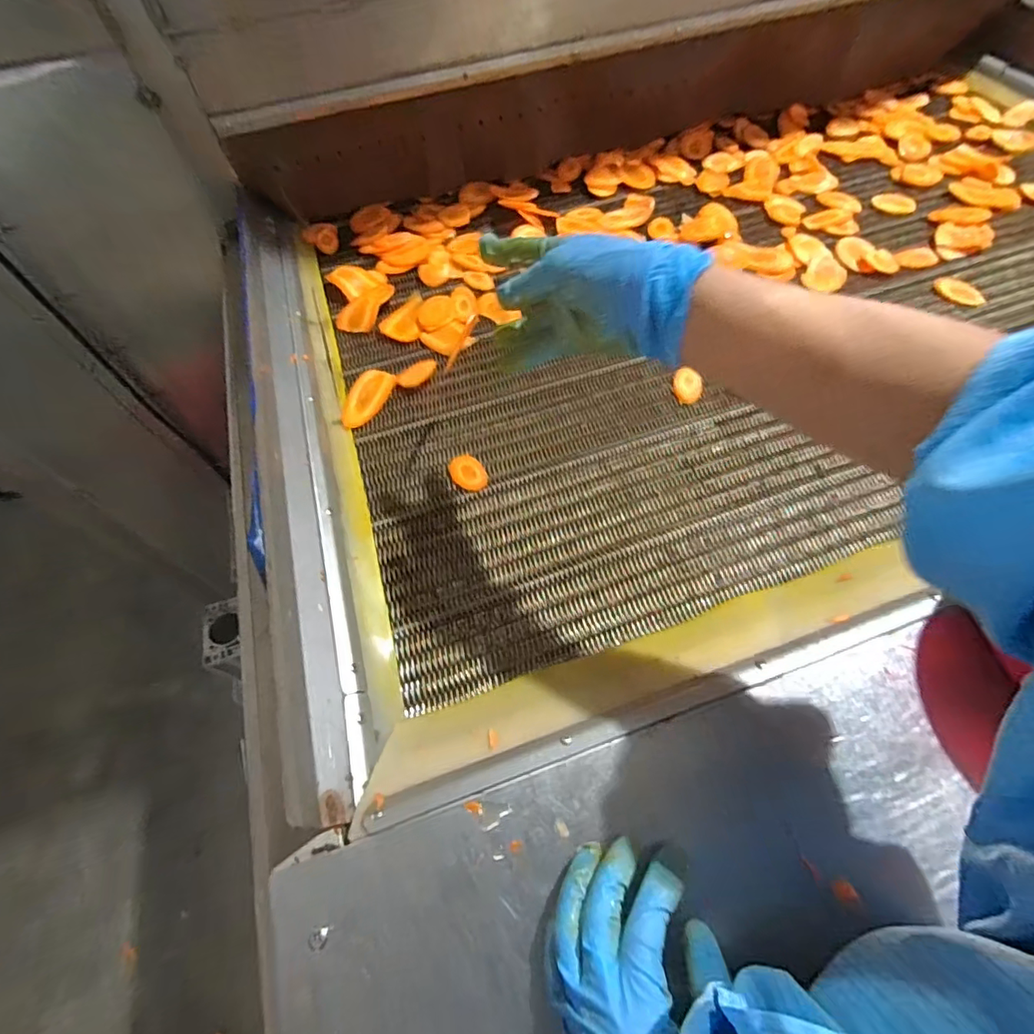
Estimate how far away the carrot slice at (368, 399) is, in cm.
59.4
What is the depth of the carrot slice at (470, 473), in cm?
54.1
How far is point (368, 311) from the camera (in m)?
0.661
